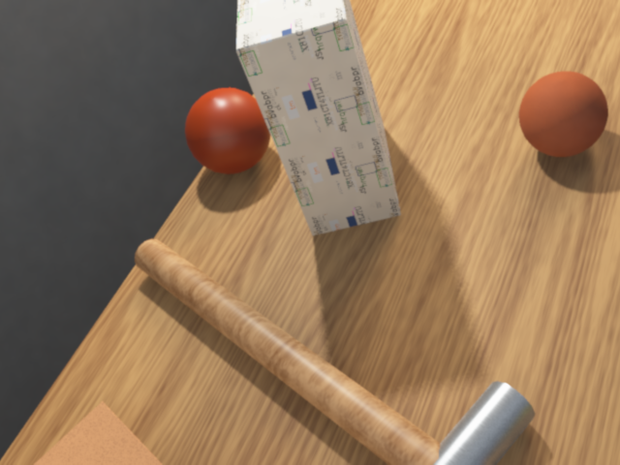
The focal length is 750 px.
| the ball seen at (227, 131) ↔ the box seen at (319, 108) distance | 12.2 cm |
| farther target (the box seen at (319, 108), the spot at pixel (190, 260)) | the spot at pixel (190, 260) |
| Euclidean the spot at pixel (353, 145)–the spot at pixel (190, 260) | 15.7 cm |
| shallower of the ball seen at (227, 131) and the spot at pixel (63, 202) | the ball seen at (227, 131) |
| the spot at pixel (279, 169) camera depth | 59.3 cm |
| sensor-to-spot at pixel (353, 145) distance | 47.5 cm |
